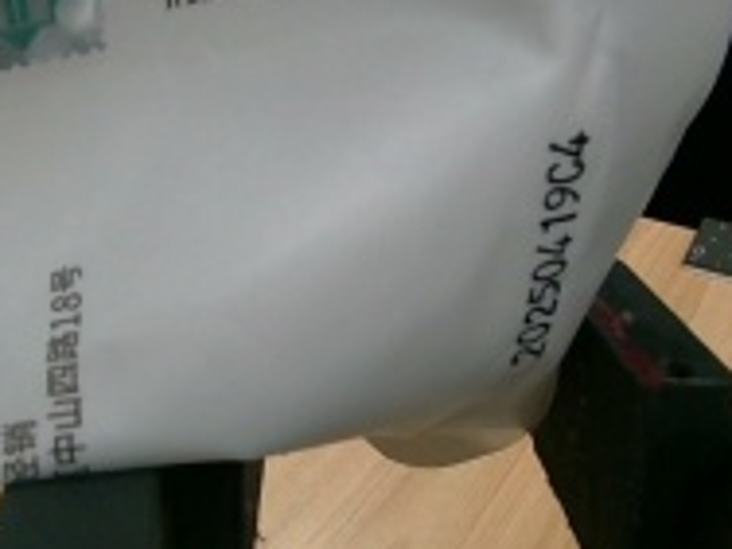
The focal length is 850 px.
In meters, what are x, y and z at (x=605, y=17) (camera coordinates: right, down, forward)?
(0.017, -0.019, 0.062)

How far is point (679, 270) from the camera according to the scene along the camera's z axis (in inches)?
14.09

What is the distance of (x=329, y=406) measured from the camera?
65 mm

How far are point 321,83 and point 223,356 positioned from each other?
2.1 centimetres

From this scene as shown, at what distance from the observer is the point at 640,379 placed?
0.235ft

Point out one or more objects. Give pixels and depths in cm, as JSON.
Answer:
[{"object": "small dark tag", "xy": [714, 251], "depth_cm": 36.7}]

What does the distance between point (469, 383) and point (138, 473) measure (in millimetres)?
27

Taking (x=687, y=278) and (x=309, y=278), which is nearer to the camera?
(x=309, y=278)

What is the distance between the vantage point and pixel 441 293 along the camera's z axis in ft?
0.211

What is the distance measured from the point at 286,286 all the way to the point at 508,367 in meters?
0.022

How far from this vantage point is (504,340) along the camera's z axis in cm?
6.9

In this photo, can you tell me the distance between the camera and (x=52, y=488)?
0.200 feet

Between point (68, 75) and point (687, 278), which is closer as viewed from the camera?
point (68, 75)

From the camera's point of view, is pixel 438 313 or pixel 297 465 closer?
pixel 438 313

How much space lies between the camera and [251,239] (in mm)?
62

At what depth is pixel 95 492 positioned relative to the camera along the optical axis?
6.1cm

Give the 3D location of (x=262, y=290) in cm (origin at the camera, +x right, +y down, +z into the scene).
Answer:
(-0.8, 0.1, 6.1)
